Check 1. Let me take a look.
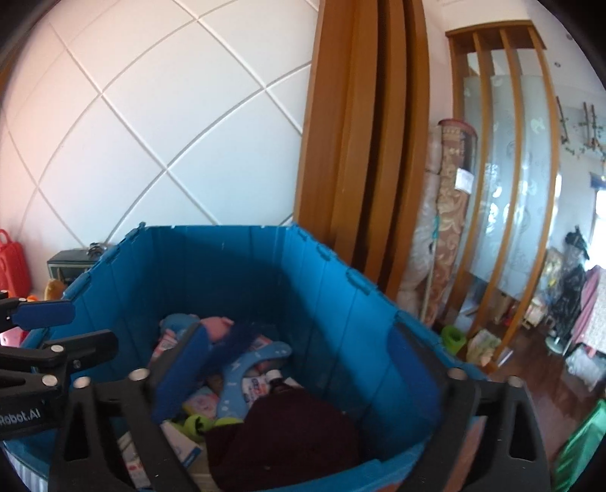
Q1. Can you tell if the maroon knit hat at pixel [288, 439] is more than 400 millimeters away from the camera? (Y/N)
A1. N

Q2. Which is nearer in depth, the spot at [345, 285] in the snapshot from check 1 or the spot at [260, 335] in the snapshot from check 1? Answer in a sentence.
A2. Pretty sure it's the spot at [345, 285] in the snapshot from check 1.

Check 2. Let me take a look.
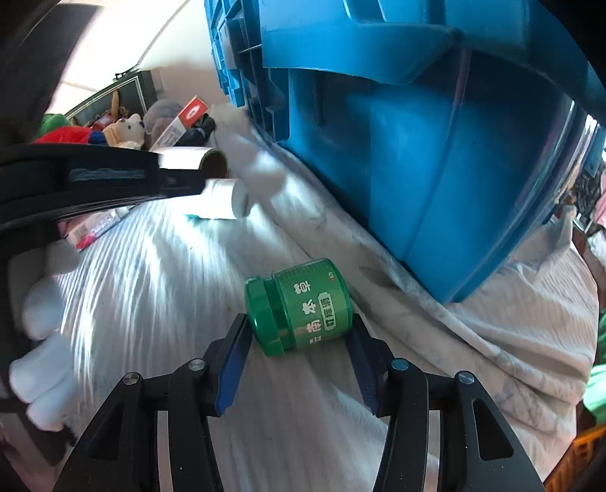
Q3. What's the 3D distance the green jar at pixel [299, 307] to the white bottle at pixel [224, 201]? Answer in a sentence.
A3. The distance is about 107 millimeters.

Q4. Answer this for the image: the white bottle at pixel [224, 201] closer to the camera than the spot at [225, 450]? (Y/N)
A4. N

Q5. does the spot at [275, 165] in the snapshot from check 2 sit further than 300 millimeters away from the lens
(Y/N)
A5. N

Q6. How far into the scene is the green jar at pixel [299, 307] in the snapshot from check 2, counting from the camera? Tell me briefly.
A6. Approximately 97 millimeters.

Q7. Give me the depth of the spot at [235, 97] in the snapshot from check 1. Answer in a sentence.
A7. The camera is 596 millimeters from the spot at [235, 97] in the snapshot from check 1.

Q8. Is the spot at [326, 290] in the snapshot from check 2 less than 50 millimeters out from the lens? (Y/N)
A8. N

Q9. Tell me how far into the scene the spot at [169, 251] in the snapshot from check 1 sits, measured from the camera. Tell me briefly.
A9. About 512 millimeters from the camera.

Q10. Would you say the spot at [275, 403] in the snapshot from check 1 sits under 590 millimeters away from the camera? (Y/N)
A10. Y

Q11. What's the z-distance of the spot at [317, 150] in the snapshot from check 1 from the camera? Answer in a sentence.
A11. It's about 647 millimeters away.

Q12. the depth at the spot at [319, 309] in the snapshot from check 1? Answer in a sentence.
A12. Its depth is about 398 millimeters.

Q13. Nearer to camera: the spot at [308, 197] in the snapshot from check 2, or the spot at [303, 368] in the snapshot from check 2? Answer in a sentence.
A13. Pretty sure it's the spot at [303, 368] in the snapshot from check 2.

